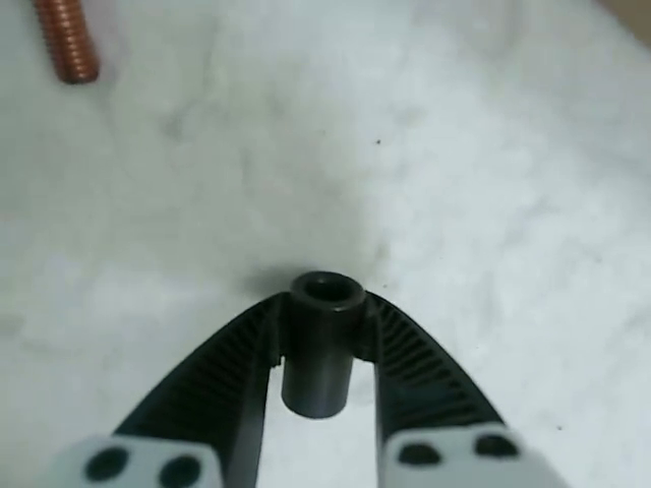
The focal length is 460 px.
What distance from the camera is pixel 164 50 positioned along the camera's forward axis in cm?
11.3

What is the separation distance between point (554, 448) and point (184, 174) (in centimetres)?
15.1

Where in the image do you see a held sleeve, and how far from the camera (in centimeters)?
(316, 357), 12.1 centimeters

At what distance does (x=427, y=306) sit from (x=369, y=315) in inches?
1.04

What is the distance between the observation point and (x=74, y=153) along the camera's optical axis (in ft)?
0.393

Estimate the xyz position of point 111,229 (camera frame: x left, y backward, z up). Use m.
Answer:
(0.062, -0.127, 0.004)

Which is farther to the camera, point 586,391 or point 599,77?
point 586,391

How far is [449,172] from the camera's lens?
125 mm

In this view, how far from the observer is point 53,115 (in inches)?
4.55

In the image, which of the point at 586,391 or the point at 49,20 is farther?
the point at 586,391

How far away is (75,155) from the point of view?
120mm

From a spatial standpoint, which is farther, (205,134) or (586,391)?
(586,391)

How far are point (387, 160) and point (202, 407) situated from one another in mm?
75

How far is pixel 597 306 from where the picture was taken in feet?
0.468

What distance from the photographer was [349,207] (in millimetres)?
128

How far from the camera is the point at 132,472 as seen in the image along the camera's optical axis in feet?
0.235

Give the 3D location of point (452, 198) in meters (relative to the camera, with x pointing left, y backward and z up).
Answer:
(-0.033, -0.128, 0.013)

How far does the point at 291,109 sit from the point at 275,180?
1.9 centimetres
